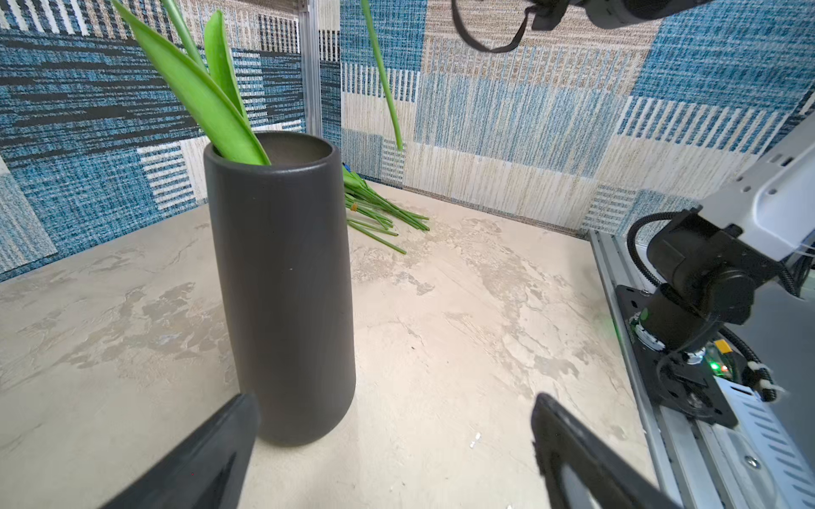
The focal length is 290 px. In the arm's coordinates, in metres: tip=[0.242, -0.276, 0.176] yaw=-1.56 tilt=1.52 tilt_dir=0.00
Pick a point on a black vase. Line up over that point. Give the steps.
Black vase: at (276, 205)
Where the gripper would land: below the picture
Offset right in the picture ≈ -0.056 m
Offset up in the picture ≈ 0.073 m
Picture right, in the arm's axes = (cos(yaw), sin(yaw)) = (cos(-1.56), sin(-1.56)) = (0.011, -1.000)
Picture up, in the arm's axes = (-sin(yaw), cos(yaw)) = (1.000, 0.011)
Move = offset right × picture right + offset up × picture up = -0.056 × (0.011, -1.000) + 0.073 × (1.000, 0.011) = (0.072, 0.057) m
Target = tip + move = (0.242, -0.276) + (0.072, 0.057) = (0.314, -0.219) m
Distance to move = √(0.072² + 0.057²) = 0.092 m
Lined up before moving (within 0.02 m)? 0.092 ≥ 0.02, so no
